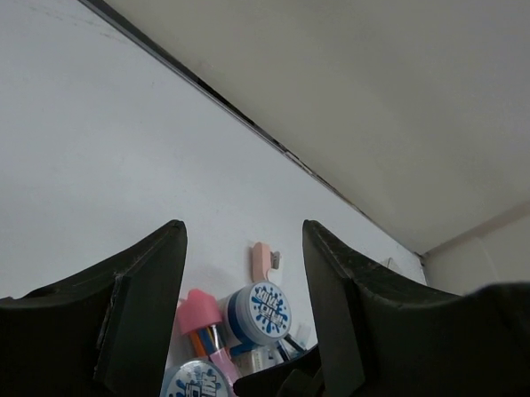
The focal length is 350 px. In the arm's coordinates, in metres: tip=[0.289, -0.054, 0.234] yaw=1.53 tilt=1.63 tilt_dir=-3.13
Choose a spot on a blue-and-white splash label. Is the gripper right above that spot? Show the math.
Blue-and-white splash label: at (269, 305)
Going straight down, the gripper lands at: (63, 358)
Offset right in the picture ≈ 0.162 m
Offset up in the picture ≈ 0.070 m
Picture right, in the arm's axes = (cos(yaw), sin(yaw)) = (cos(1.53), sin(1.53)) = (0.041, 0.999)
Picture up, in the arm's axes = (-sin(yaw), cos(yaw)) = (-0.999, 0.041)
Move = offset right · picture right + offset up · picture up = 0.162 · (0.041, 0.999) + 0.070 · (-0.999, 0.041) = (-0.063, 0.165) m
New position = tip + move = (0.289, -0.054) + (-0.063, 0.165) = (0.226, 0.111) m
Distance to move = √((-0.063)² + 0.165²) = 0.177 m
Lined up (within 0.02 m)? 0.177 ≥ 0.02, so no
